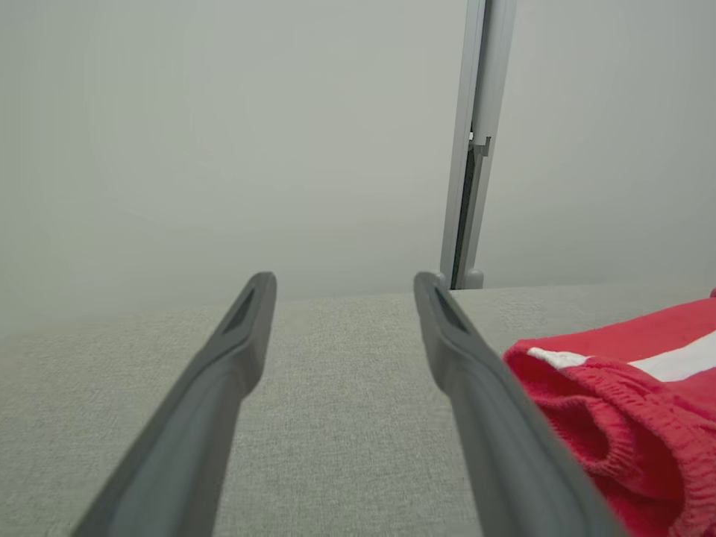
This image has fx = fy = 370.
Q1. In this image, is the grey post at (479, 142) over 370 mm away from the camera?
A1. Yes

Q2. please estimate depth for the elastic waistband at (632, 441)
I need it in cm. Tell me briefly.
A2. Relative to the camera, the elastic waistband at (632, 441) sits at a depth of 17.6 cm.

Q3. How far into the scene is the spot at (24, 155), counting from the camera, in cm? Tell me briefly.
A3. The estimated depth of the spot at (24, 155) from the camera is 60.6 cm.

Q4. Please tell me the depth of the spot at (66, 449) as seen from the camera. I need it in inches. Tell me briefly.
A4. Relative to the camera, the spot at (66, 449) sits at a depth of 8.7 in.

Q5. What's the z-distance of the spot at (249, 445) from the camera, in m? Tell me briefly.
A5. The depth of the spot at (249, 445) is 0.225 m.

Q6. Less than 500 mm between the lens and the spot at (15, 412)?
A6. Yes

